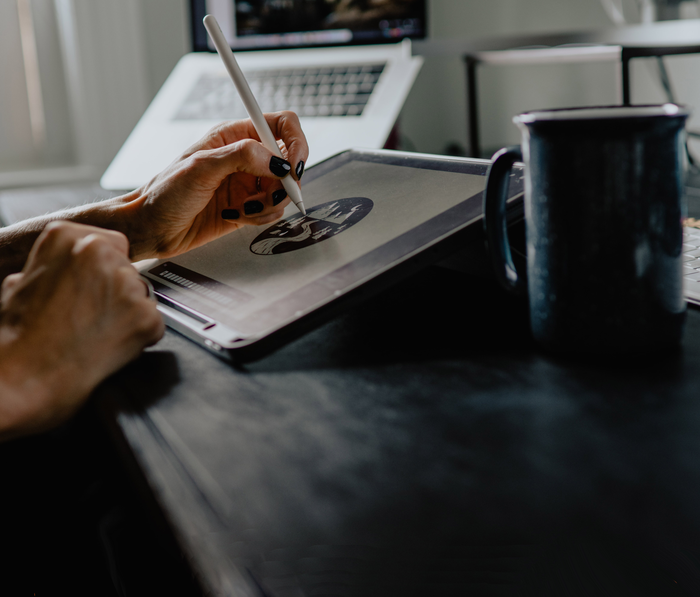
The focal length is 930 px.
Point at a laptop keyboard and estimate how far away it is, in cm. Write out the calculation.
Position in the image: (285, 92)
Endpoints: (182, 104), (375, 83)
Span in the image = √((375 − 182)² + (104 − 83)²) = 194 px
Real span ≈ 22.2 cm
Distance from the camera = focal length × real span ÷ span in the image = 930 × 22.2 ÷ 194 = 106.4 cm
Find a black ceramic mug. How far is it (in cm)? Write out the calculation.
Position in the image: (597, 225)
Endpoints: (591, 108), (603, 353)
Span in the image = √((603 − 591)² + (353 − 108)²) = 245 px
Real span ≈ 11.6 cm
Distance from the camera = focal length × real span ÷ span in the image = 930 × 11.6 ÷ 245 = 44.0 cm
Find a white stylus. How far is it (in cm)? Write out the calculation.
Position in the image: (250, 104)
Endpoints: (207, 15), (305, 215)
Span in the image = √((305 − 207)² + (215 − 15)²) = 223 px
Real span ≈ 14.6 cm
Distance from the camera = focal length × real span ÷ span in the image = 930 × 14.6 ÷ 223 = 60.9 cm
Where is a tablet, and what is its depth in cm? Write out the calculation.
Position in the image: (320, 250)
Endpoints: (169, 323), (516, 169)
Span in the image = √((516 − 169)² + (323 − 169)²) = 380 px
Real span ≈ 22.2 cm
Distance from the camera = focal length × real span ÷ span in the image = 930 × 22.2 ÷ 380 = 54.3 cm
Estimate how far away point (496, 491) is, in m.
0.377
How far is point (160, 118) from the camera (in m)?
1.093
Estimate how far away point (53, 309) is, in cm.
47.0
